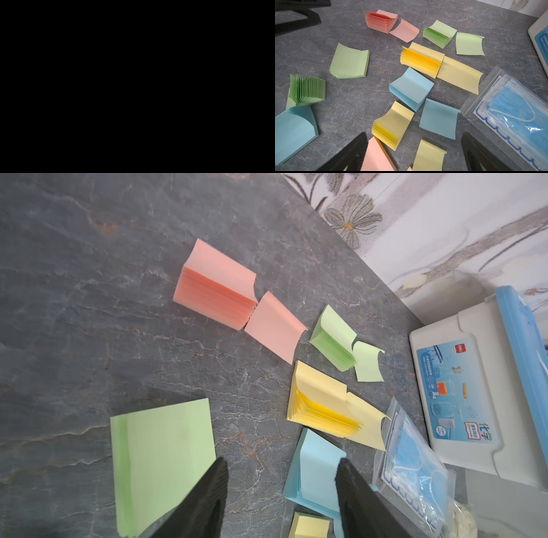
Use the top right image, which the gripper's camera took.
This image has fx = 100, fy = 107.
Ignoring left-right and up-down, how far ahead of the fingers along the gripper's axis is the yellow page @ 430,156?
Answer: approximately 0.05 meters
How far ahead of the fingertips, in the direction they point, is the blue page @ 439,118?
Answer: approximately 0.10 meters
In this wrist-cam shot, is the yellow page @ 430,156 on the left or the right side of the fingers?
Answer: right
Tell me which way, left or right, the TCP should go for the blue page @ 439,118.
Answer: right
